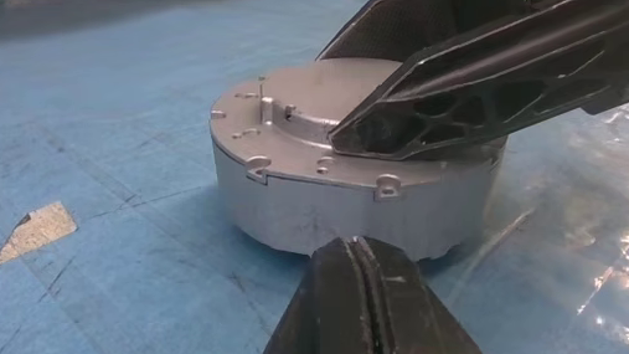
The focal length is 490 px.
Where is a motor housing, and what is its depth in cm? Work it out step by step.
Pixel: (313, 209)
Edge pixels: (213, 151), (499, 164)
Size in pixels = √((499 - 213)² + (164 - 151)²) = 286 px
Actual size ≈ 7.8 cm
Distance = focal length · actual size / size in pixels = 490 · 7.8 / 286 = 13.4 cm
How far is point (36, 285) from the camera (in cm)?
14.4
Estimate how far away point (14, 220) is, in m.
0.17
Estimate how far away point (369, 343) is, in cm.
6.5
